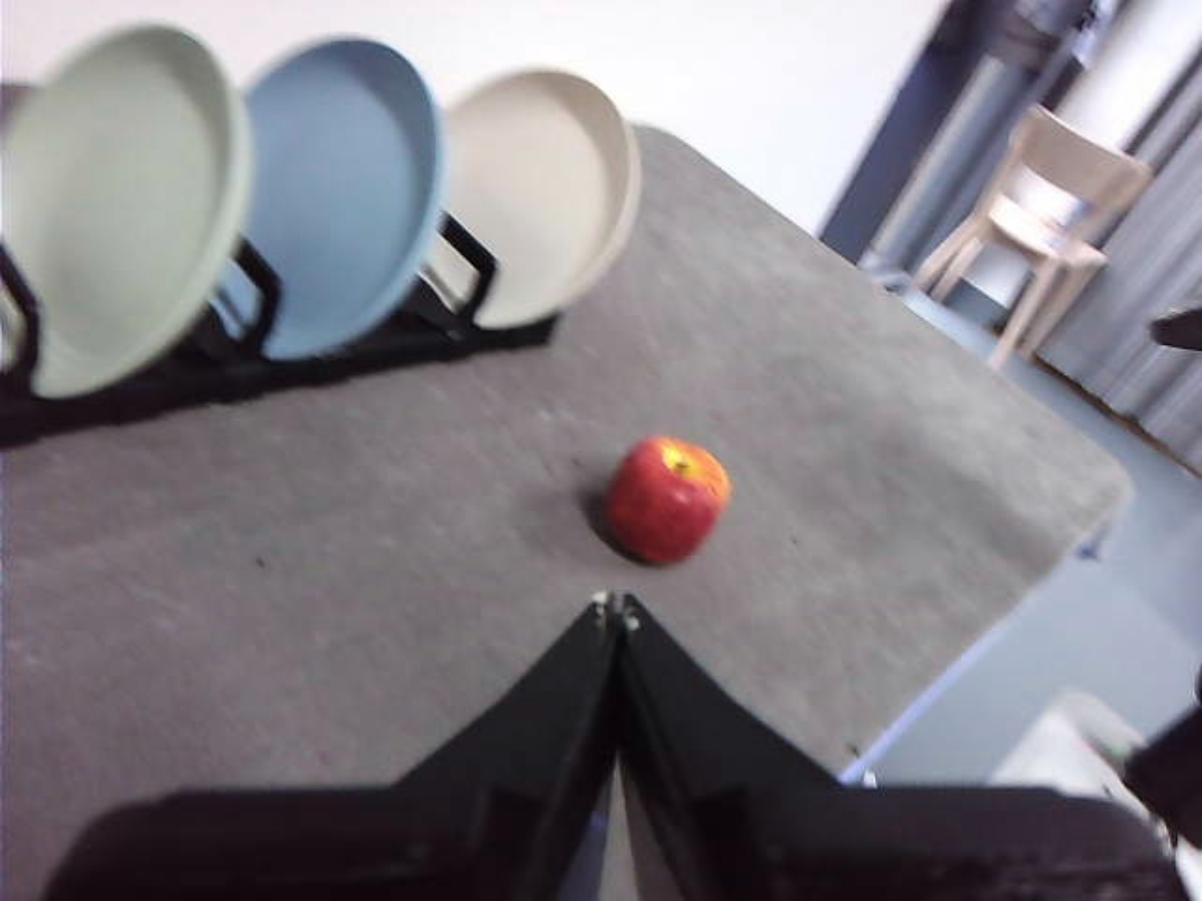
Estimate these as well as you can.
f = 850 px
Input: Is less or more of the rack at (215, 366) found on the photo's left half than on its right half?
Output: More
Input: Suppose a toy car drives from the plate at (126, 154) straight to the photo's left side. Does it have to cross the middle of the photo?
Output: No
Input: If this image were split down the middle into two tiles, which tile would lack the part of the rack at (215, 366), right or left?
Output: Right
